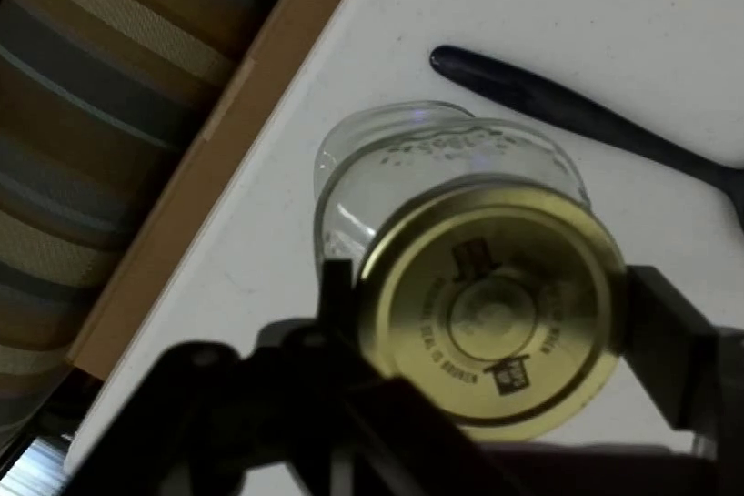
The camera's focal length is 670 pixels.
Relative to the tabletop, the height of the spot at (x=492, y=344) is 18.1 cm.
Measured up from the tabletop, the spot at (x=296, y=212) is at 0.0 cm.
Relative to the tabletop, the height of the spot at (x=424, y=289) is 17.9 cm.
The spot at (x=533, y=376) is 18.1 cm above the tabletop.
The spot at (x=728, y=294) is 0.0 cm above the tabletop.
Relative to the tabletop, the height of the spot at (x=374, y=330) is 18.1 cm.
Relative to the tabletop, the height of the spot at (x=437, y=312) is 18.0 cm.
